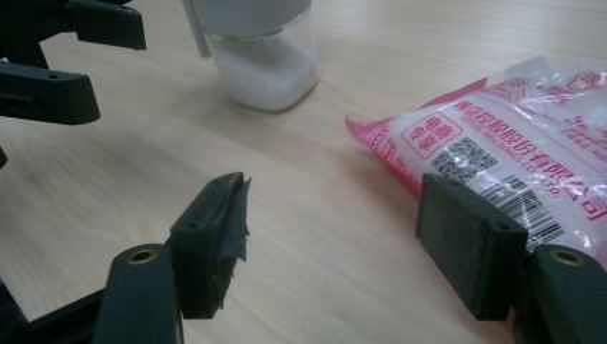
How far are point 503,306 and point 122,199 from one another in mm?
230

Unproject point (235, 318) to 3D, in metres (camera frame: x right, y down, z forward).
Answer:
(-0.034, 0.073, 0.155)

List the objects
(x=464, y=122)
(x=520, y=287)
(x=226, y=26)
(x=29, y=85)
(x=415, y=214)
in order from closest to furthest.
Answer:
(x=520, y=287)
(x=29, y=85)
(x=464, y=122)
(x=415, y=214)
(x=226, y=26)

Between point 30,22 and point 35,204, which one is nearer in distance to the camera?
point 30,22

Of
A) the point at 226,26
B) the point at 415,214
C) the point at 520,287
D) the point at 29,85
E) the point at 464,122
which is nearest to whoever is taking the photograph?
the point at 520,287

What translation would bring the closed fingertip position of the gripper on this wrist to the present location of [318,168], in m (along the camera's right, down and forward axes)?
(0.002, -0.009, 0.102)

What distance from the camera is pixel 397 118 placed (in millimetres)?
186

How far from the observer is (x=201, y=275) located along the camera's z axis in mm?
68

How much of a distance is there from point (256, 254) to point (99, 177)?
152 mm

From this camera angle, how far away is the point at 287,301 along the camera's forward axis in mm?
157

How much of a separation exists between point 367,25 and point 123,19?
25.3 cm

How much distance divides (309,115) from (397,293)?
0.152 m

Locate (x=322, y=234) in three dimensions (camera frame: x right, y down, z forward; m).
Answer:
(0.011, 0.036, 0.180)

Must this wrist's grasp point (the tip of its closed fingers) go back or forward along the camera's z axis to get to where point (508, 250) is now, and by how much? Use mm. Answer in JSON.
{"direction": "back", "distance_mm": 46}

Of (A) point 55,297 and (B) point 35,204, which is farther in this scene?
(B) point 35,204

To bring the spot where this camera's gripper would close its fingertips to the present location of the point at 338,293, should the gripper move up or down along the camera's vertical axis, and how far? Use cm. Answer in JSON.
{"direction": "down", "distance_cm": 5.4}

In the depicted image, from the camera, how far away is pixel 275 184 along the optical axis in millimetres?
210

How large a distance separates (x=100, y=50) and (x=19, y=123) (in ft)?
0.485

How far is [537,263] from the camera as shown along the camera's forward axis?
0.204ft

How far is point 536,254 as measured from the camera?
0.211ft

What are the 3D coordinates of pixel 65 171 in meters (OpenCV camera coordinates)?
(-0.193, -0.001, 0.250)

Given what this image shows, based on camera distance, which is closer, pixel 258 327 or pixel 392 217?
pixel 258 327

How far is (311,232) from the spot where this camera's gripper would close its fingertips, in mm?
75

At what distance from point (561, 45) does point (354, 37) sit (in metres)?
0.186

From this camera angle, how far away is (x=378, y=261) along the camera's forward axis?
0.538 ft

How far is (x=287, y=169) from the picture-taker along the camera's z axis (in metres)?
0.218

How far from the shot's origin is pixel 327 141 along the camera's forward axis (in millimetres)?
231
